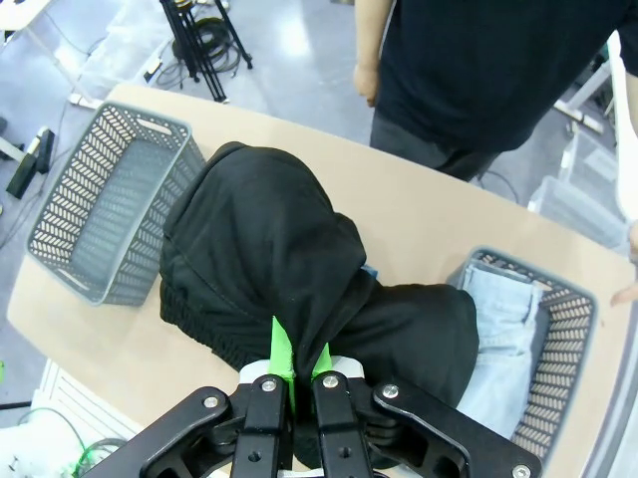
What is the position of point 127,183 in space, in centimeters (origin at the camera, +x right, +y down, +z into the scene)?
(-36.3, -12.1, 61.5)

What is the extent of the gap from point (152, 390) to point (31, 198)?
1.847 meters

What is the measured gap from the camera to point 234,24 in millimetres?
1834

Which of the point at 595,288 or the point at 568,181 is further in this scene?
the point at 568,181

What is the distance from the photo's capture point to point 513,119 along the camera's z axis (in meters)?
0.555

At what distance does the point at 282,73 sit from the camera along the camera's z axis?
67.33 inches

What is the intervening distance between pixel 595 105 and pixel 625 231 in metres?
0.898

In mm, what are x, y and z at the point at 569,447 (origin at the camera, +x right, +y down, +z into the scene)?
(444, 353, 452)

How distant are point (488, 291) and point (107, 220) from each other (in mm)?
641

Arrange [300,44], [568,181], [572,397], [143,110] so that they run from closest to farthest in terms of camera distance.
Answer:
[572,397] < [143,110] < [568,181] < [300,44]

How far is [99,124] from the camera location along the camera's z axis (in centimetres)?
53.9

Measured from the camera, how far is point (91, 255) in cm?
58.5

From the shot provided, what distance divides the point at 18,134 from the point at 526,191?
3088mm

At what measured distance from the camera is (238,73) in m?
1.727

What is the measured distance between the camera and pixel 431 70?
0.523m

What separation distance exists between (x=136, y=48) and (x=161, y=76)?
0.266 meters

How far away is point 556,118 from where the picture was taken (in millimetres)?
1583

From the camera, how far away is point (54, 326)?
560mm

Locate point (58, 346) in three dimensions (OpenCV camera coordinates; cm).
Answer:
(-50.0, 19.0, 55.1)

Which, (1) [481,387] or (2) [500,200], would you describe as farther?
(2) [500,200]

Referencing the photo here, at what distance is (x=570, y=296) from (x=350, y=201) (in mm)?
376

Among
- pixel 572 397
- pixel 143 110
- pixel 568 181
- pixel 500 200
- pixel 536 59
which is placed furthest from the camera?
pixel 568 181

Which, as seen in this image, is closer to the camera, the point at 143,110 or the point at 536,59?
the point at 536,59
